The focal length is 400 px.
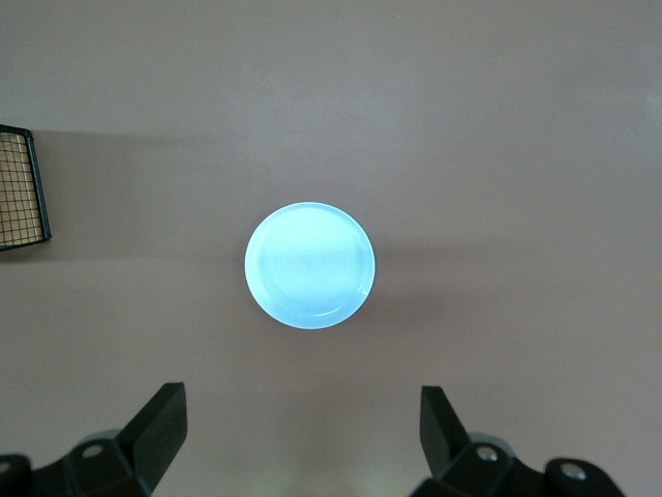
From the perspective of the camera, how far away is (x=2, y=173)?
1.709 feet

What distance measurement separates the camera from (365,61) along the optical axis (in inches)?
21.13

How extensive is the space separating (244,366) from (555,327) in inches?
18.80

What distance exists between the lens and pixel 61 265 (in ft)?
1.943

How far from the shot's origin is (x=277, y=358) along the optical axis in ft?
2.016

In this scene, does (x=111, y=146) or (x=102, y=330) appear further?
(x=102, y=330)

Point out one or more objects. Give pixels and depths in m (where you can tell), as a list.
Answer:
- brown table (497,123): 0.549 m
- black wire basket (21,188)
- pale blue plate (309,265): 0.586 m

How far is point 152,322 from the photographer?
60.6 cm

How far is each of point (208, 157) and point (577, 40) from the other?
0.524 m

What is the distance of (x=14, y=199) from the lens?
0.538m

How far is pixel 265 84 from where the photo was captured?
543 millimetres

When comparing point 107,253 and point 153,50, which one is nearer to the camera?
point 153,50

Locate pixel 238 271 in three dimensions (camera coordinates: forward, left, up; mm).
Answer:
(591, 141, -32)

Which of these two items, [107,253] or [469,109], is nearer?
[469,109]

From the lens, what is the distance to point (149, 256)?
0.588 m

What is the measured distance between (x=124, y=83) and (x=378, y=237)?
1.349 feet

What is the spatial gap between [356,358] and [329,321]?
7.5 centimetres

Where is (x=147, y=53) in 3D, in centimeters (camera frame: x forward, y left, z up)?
(53.8, 25.2, 26.7)
